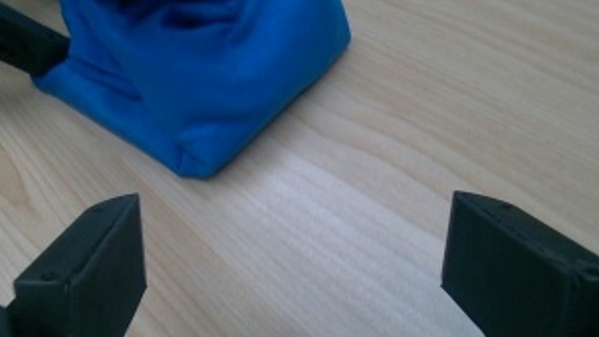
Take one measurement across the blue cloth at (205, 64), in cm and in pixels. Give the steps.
Physical size ~ 12.1 cm
Edge pixels: (60, 64), (330, 64)
Size in the image = 330 - 60 = 270 px
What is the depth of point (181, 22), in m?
0.16
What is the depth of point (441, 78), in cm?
20.6
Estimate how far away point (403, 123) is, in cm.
18.9
